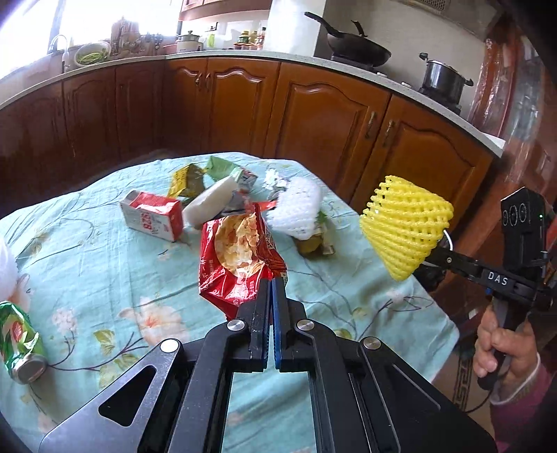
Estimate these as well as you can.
The camera is separated from the spot at pixel <305, 202> by 9.5 in.
Measured from the camera, the farther of the spot at pixel <305, 84> and the spot at pixel <198, 396> is the spot at pixel <305, 84>.
Straight-line distance, the spot at pixel <234, 259> to the spot at pixel <305, 202>: 5.2 in.
